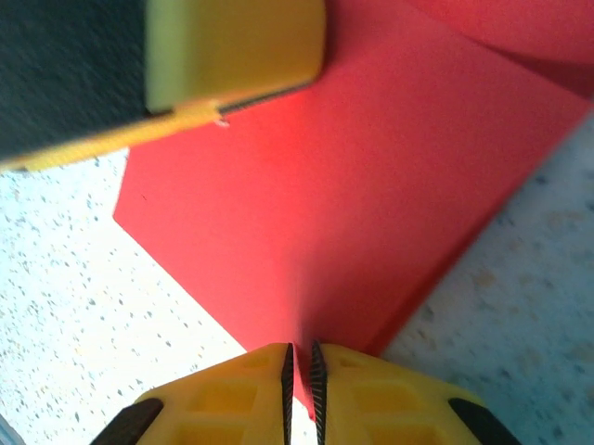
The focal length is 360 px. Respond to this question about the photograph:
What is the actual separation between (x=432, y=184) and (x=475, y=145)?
1.0 cm

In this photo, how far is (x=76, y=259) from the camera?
14.7 cm

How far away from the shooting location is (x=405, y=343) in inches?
3.21

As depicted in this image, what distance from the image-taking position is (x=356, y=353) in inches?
3.19

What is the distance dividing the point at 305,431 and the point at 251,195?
0.068m

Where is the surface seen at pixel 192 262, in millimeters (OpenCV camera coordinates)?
(-33, 11, 112)

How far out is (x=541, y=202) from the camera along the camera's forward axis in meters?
0.063

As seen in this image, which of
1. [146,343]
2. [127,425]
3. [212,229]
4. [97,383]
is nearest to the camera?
[127,425]

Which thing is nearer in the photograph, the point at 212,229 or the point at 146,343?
the point at 212,229

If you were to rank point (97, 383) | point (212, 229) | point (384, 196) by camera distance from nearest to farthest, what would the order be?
point (384, 196), point (212, 229), point (97, 383)

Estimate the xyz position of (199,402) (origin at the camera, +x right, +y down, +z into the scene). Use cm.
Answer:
(-1.8, 3.2, 6.6)

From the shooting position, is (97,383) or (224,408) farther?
(97,383)

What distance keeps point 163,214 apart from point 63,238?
0.066m

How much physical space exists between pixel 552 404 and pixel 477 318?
0.80 inches

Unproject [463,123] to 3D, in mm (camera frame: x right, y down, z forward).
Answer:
(30, -19, 66)

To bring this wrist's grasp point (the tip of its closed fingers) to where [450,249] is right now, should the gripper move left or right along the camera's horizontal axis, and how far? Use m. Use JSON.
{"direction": "right", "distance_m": 0.029}

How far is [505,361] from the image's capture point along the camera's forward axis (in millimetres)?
71

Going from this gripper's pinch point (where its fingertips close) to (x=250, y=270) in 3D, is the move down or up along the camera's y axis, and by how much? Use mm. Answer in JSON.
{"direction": "up", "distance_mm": 23}

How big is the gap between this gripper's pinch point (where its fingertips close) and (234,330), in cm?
2.6

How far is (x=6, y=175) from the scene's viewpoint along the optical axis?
0.540ft

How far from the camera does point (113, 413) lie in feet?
0.516

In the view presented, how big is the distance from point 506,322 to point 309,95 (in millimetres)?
62

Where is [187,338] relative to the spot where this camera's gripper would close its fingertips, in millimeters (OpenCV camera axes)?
(-39, 3, 28)

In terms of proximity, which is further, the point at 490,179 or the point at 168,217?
the point at 168,217

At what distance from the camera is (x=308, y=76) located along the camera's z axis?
6.9 cm

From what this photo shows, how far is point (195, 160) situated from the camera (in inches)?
4.04

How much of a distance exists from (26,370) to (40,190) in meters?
0.114
